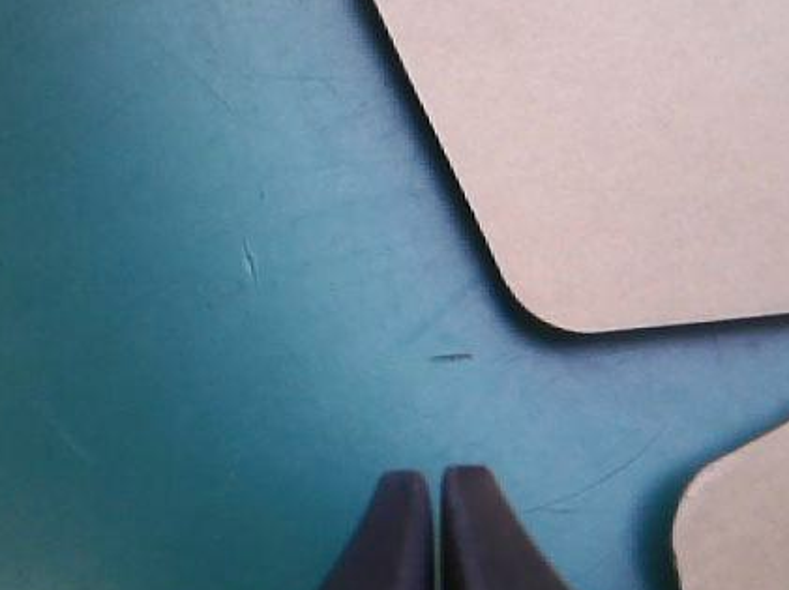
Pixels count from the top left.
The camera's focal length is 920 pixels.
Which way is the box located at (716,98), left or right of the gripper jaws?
It's right for the box located at (716,98).
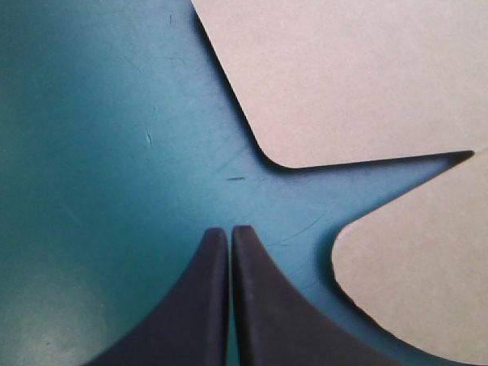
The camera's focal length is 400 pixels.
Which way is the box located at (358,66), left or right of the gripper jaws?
It's right for the box located at (358,66).
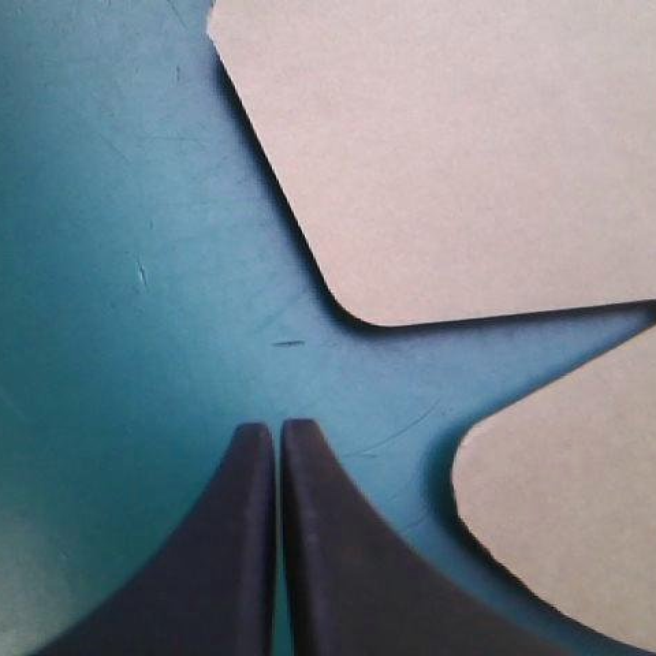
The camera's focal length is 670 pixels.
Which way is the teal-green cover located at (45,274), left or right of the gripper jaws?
It's left for the teal-green cover located at (45,274).
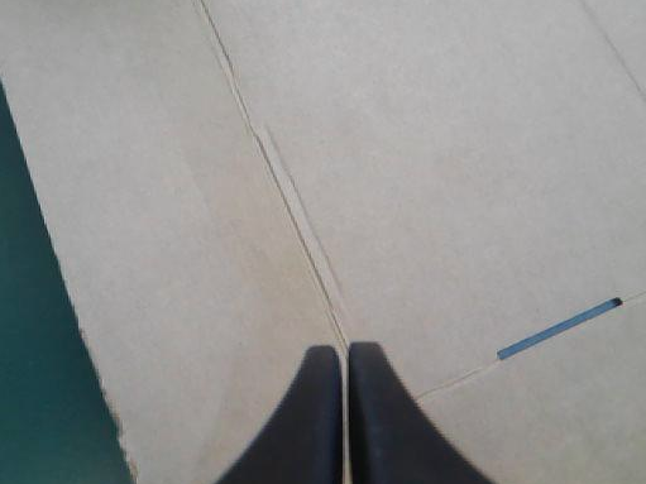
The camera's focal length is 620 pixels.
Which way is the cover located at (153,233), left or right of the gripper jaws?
It's left for the cover located at (153,233).
